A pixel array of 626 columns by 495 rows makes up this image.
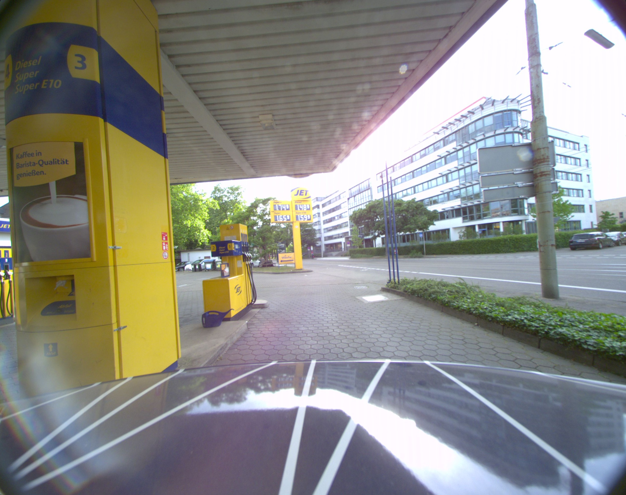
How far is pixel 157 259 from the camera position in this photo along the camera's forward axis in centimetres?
255

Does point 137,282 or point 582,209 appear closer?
point 137,282

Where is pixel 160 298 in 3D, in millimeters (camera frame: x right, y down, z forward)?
(-1788, 564, 2557)

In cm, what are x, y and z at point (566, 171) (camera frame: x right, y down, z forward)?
(4796, -1488, 4176)

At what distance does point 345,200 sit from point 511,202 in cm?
6324

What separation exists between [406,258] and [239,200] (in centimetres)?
5056

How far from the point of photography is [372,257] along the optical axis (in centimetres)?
3852

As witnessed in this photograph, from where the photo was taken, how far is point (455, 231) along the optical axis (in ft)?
122

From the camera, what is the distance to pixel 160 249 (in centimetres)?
264

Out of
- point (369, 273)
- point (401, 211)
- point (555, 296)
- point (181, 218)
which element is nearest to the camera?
point (555, 296)

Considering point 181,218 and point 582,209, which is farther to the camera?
point 582,209

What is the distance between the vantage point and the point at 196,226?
3779cm

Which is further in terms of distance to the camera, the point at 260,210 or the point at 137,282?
the point at 260,210

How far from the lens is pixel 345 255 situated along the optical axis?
178 ft

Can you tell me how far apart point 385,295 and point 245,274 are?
16.5 feet

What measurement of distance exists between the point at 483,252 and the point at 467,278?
1851 cm

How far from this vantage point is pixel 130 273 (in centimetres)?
218

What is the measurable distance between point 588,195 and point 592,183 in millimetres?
3162

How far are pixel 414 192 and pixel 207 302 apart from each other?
46913 millimetres

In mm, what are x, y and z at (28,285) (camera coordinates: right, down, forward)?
(-2239, 281, 1724)

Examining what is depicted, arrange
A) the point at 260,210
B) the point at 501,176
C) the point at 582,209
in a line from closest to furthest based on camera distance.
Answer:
the point at 501,176
the point at 260,210
the point at 582,209

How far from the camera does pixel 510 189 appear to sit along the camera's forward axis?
20.3 ft

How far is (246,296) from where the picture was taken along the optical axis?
19.1 feet
